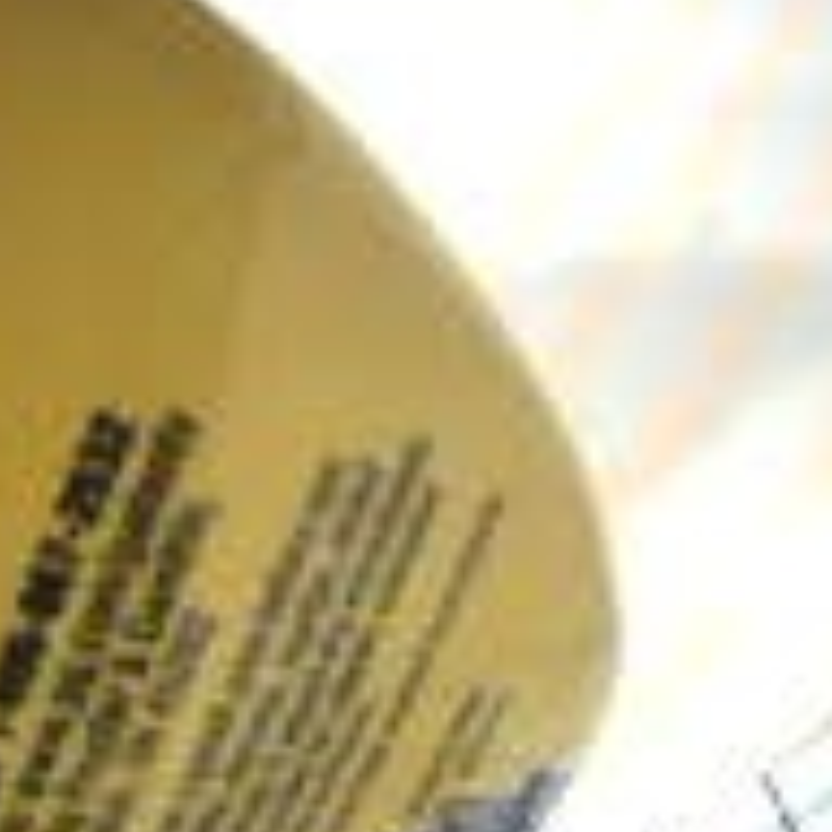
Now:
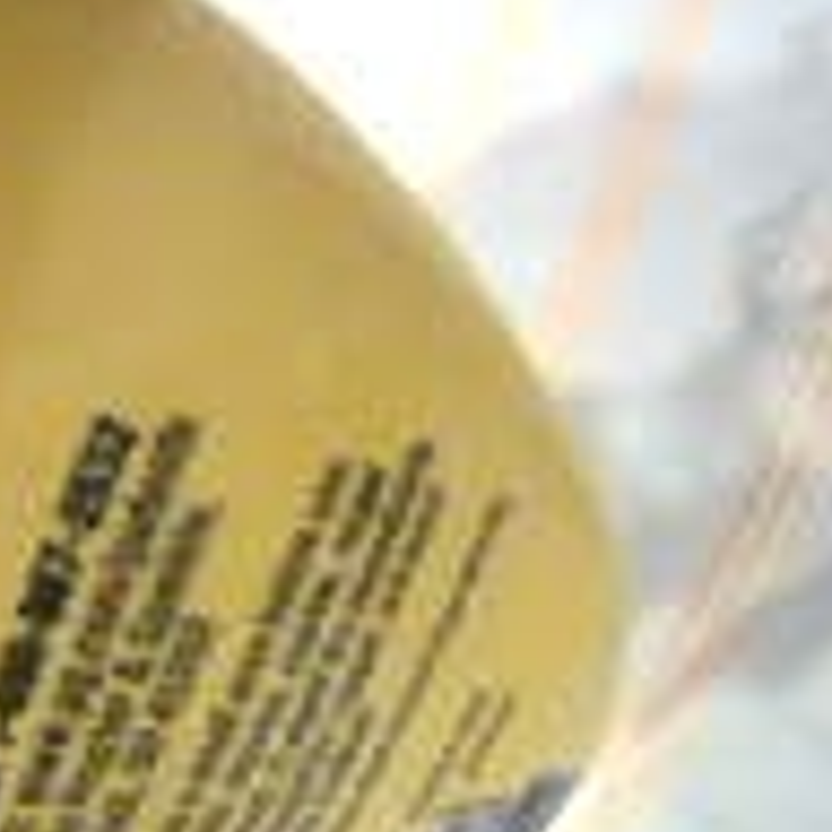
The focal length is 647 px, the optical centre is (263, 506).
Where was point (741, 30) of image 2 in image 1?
[694, 269]
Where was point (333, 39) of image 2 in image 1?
[434, 144]
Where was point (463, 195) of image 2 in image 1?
[505, 314]
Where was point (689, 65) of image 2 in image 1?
[657, 282]
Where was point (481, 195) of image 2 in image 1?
[515, 318]
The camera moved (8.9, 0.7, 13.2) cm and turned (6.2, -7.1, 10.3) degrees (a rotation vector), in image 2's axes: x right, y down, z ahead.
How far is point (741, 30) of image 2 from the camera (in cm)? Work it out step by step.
Same point in image 1: (694, 269)
Lens distortion: too large to triangulate
Depth by eye ≈ 12.7 cm
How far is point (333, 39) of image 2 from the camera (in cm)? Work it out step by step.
Same point in image 1: (434, 144)
Lens distortion: too large to triangulate
Depth by eye ≈ 27.6 cm
